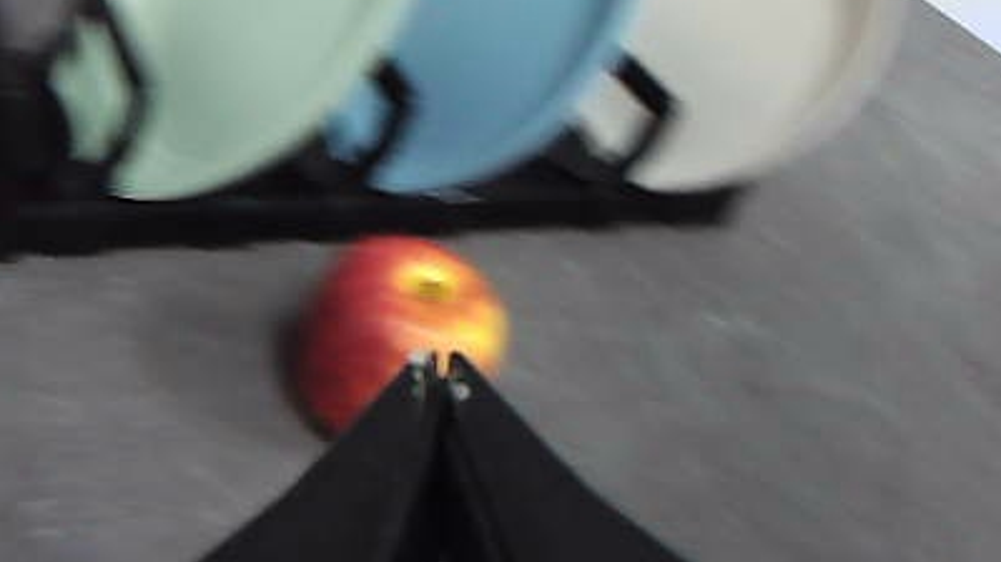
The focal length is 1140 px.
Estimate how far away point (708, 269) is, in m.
0.604
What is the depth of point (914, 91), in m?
0.930
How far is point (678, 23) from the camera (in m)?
0.655
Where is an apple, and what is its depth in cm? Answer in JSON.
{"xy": [400, 297], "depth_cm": 40.4}
